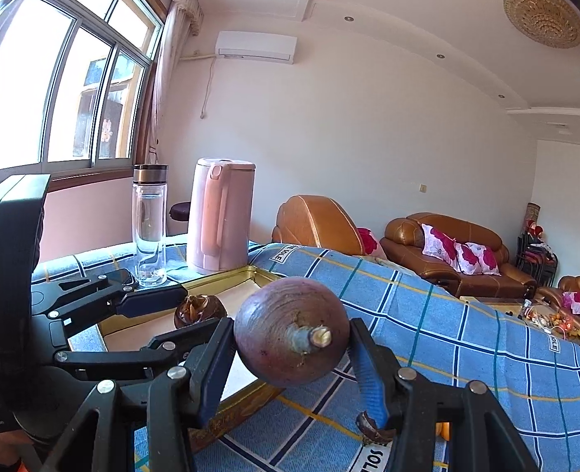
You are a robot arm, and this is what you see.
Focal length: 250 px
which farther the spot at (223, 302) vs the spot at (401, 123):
the spot at (401, 123)
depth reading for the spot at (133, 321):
0.28 meters
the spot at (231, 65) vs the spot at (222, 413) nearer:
the spot at (222, 413)
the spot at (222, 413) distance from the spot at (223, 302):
0.22 meters
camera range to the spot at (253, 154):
2.42 meters
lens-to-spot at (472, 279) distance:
1.94 meters
